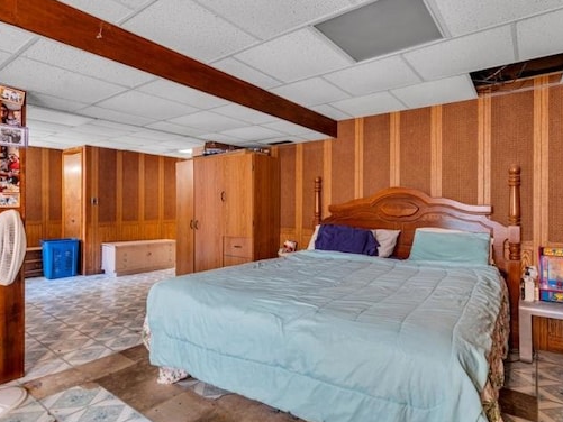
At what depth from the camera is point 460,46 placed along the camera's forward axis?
92.2 inches

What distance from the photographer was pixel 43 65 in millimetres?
2461

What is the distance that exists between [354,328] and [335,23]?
179 cm

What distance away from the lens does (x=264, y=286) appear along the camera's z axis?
251 cm

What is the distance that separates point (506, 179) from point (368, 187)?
1.51m

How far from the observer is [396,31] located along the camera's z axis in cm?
221

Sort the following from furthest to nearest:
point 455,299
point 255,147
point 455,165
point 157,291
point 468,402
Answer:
point 255,147 > point 455,165 > point 157,291 > point 455,299 > point 468,402

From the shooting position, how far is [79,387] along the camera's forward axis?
2.56 m

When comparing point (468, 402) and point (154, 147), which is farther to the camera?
point (154, 147)

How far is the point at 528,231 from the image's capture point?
127 inches

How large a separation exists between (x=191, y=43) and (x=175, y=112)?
1.45 m

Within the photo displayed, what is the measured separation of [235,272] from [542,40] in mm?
2808

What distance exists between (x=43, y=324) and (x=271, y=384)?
315cm

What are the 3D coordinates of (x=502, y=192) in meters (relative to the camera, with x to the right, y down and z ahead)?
(2.22, -0.19, 3.37)

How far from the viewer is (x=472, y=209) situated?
11.4 feet

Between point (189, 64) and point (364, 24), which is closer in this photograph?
point (364, 24)

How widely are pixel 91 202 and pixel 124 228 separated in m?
0.83

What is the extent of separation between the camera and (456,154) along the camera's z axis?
365 centimetres

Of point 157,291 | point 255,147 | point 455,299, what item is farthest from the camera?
point 255,147

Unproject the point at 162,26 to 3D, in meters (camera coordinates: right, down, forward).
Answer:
(-0.74, -1.15, 2.17)

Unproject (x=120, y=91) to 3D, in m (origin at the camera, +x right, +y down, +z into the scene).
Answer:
(-1.38, -1.04, 3.05)

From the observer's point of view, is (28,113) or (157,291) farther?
(28,113)

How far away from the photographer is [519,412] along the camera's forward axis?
2122 mm
